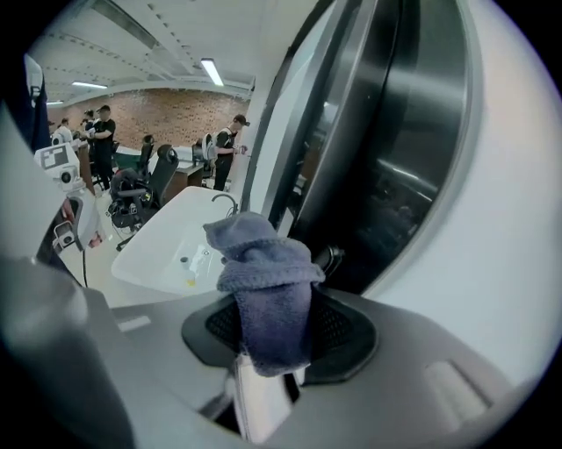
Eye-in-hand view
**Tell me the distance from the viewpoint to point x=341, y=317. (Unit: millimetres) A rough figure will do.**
65 millimetres

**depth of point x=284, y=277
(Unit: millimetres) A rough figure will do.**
81 millimetres

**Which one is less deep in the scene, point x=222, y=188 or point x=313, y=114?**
Point x=313, y=114

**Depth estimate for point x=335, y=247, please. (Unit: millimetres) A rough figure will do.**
114 millimetres

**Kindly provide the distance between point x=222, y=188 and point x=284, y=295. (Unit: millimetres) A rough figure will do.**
2308 millimetres

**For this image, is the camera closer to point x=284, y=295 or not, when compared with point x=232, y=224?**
Yes

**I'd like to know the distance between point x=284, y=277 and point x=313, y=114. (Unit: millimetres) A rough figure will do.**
161 millimetres

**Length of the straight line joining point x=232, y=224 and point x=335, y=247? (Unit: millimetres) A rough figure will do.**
93 millimetres

